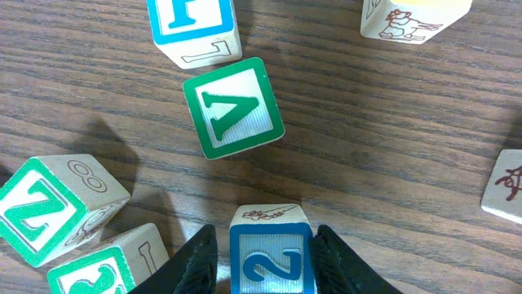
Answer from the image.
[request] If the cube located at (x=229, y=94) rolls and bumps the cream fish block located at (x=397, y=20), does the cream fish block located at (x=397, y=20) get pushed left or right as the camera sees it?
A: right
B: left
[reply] A
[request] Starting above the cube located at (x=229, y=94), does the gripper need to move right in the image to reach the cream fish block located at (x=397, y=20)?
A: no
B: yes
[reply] B
